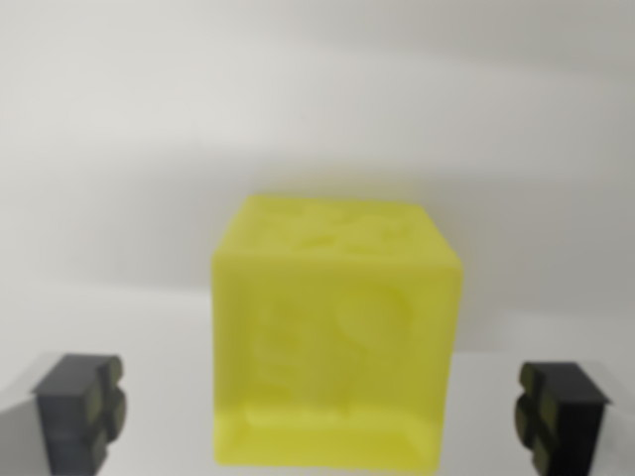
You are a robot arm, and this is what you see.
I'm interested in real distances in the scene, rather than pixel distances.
Q1. Distance from the spot at pixel (209,408) to the spot at pixel (398,182)? No need to be exact. Spell it out.
A1. Four inches

Q2. When you look at this picture and think about how far things are from the camera, which would you say is nearer, the spot at pixel (613,275) or the spot at pixel (305,442)?
A2. The spot at pixel (305,442)

Q3. From where this photo was taken, how far away is the spot at pixel (398,182)? No need to be exact. Spell it out.
A3. Six inches

